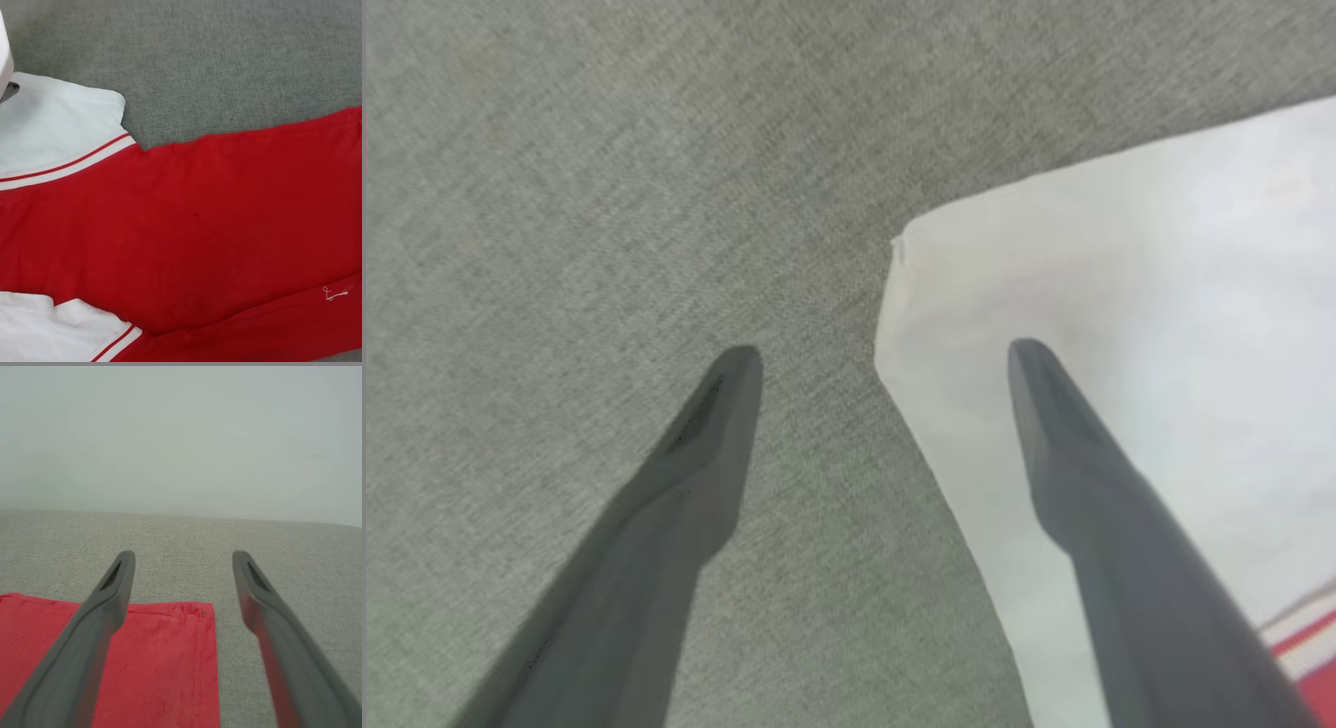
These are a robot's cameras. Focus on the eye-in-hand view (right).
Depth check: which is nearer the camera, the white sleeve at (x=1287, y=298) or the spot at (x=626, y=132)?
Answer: The white sleeve at (x=1287, y=298) is closest.
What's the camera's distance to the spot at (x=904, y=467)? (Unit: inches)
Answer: The depth is 5.3 in.
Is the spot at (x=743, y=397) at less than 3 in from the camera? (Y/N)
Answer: N.
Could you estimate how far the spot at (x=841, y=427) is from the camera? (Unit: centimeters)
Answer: Depth: 13.5 cm.
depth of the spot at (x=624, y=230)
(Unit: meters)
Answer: It's 0.136 m away.
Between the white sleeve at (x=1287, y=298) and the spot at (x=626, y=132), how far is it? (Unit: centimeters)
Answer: Around 13.7 cm, point to point.
